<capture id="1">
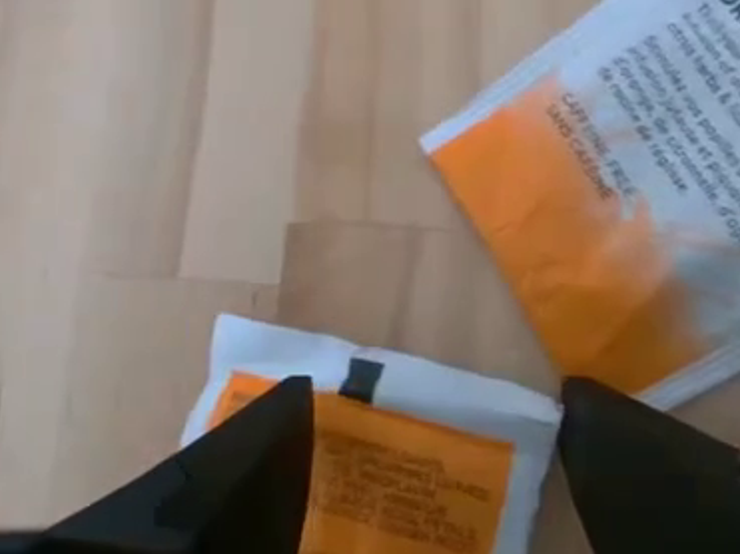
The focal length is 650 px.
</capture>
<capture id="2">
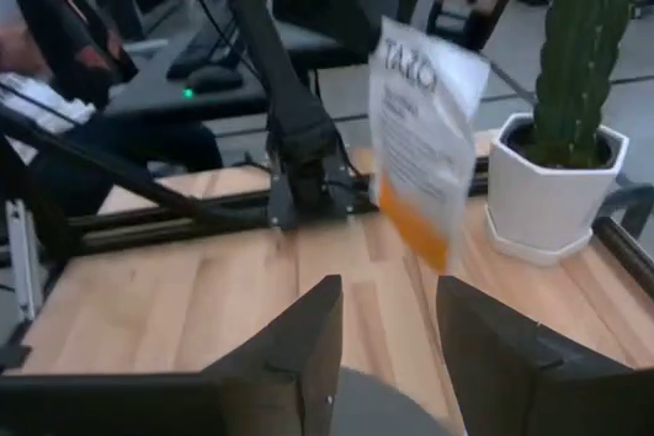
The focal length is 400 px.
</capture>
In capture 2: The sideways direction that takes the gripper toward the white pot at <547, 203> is right.
